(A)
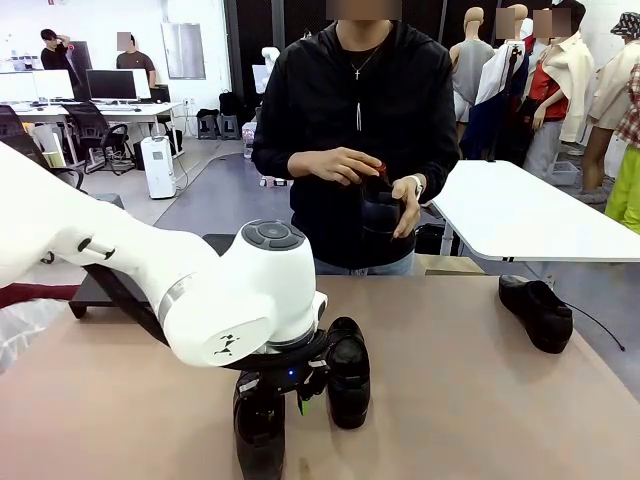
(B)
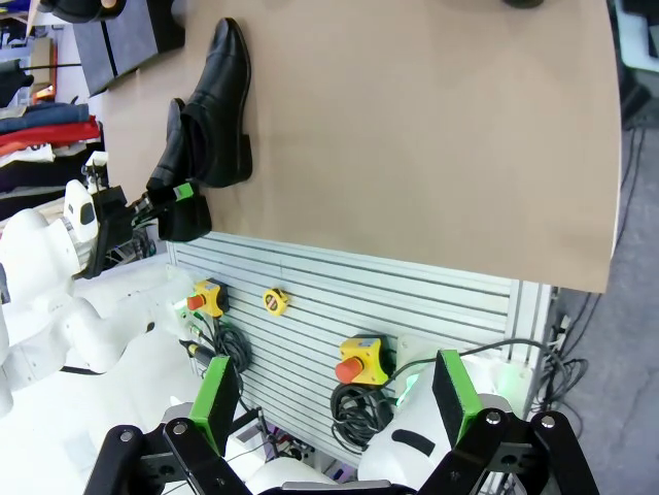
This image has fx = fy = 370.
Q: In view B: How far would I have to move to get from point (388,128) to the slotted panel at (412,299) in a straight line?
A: 30.9 centimeters
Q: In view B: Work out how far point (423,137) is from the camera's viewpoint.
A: 39.9 centimeters
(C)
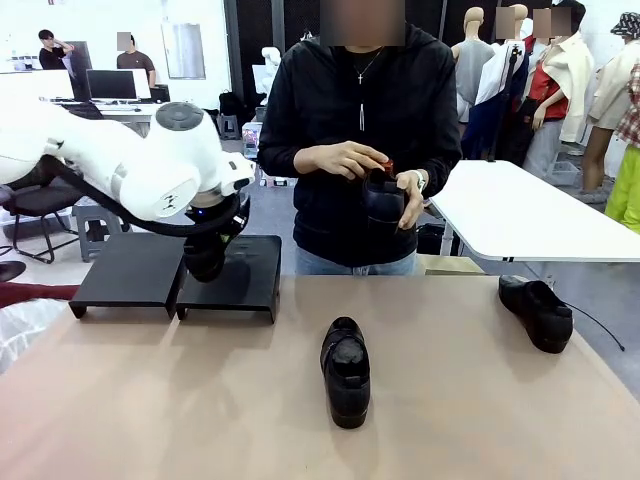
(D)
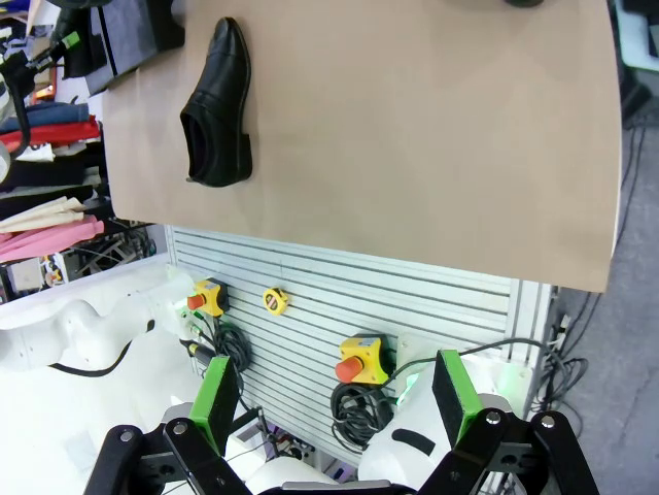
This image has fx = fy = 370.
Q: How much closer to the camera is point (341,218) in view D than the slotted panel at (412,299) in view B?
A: 12.0 centimeters
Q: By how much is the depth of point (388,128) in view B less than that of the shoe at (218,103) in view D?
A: 7.7 centimeters
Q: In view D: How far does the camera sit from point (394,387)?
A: 67.5 centimeters
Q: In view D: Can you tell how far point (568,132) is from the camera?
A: 30.0 centimeters
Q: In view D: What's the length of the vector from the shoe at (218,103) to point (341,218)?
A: 24.5 centimeters
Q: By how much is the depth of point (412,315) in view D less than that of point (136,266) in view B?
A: 140.2 centimeters
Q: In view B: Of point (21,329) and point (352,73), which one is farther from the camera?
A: point (21,329)
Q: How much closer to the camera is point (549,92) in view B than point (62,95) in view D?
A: 410.6 centimeters
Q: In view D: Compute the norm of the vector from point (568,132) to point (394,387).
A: 53.9 centimeters
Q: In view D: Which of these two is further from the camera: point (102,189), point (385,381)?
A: point (102,189)
